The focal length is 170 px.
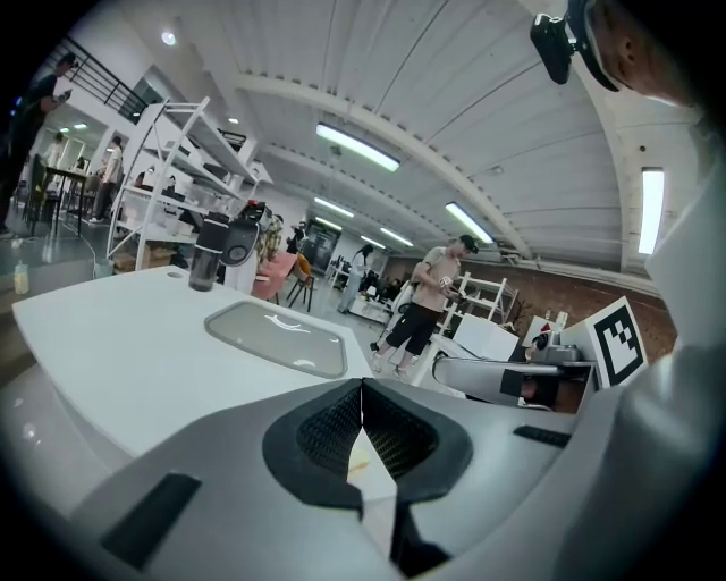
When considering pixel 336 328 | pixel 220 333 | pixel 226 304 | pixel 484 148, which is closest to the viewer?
pixel 220 333

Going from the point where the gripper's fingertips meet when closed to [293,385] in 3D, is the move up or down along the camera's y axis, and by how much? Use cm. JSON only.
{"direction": "down", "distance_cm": 12.7}

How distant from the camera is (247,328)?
0.388 metres

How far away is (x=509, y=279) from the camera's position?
119.37 inches

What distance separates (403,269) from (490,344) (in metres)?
4.361

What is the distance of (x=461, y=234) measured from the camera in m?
3.824

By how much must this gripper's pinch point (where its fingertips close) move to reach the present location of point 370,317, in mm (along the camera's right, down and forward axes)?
(188, 570, 3798)

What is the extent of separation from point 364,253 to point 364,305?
1155mm

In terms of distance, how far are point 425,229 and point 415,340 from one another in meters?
3.419

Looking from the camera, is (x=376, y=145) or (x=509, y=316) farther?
(x=509, y=316)

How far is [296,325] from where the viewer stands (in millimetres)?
538

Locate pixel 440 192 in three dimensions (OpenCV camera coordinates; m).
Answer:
(1.397, -1.736, 2.647)

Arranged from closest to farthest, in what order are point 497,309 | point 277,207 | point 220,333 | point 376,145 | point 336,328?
point 220,333
point 336,328
point 376,145
point 497,309
point 277,207

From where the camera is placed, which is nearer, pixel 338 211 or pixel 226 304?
pixel 226 304

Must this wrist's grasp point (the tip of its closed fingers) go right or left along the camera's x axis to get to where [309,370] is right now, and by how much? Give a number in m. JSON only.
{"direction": "left", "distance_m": 0.122}

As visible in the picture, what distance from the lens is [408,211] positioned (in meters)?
3.837

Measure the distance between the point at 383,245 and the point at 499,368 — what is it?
5.308 metres

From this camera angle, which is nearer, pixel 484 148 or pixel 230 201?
pixel 484 148

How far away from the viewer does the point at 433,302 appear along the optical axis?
1762 mm

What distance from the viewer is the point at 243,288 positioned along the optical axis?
59.04 inches

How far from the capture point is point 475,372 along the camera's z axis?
4.46 inches

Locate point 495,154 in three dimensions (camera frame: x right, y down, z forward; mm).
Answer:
(1546, -1573, 1374)

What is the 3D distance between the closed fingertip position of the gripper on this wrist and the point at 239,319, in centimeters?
44.9

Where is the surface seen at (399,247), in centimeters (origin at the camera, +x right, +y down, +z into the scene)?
(119.2, -132.5, 522.7)

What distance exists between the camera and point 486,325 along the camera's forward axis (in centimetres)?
103.6

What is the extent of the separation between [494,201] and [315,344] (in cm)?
317.6

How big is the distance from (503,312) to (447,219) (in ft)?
7.517
